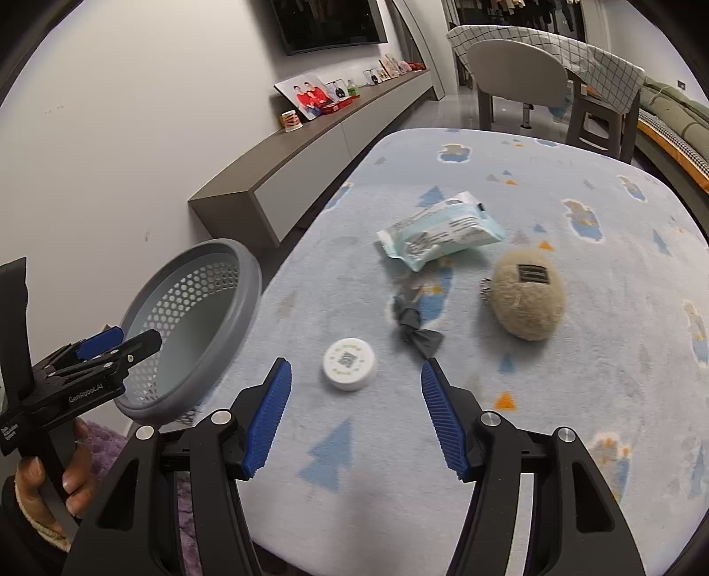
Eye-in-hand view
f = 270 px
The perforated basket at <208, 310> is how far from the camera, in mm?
~424 mm
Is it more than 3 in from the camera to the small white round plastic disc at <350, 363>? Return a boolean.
True
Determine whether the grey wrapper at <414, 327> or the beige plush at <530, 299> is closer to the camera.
The beige plush
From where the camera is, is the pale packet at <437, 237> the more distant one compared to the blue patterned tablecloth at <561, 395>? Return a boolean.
True
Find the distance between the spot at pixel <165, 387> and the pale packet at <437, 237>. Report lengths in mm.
~434 mm
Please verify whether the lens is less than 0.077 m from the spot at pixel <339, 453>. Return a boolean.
False
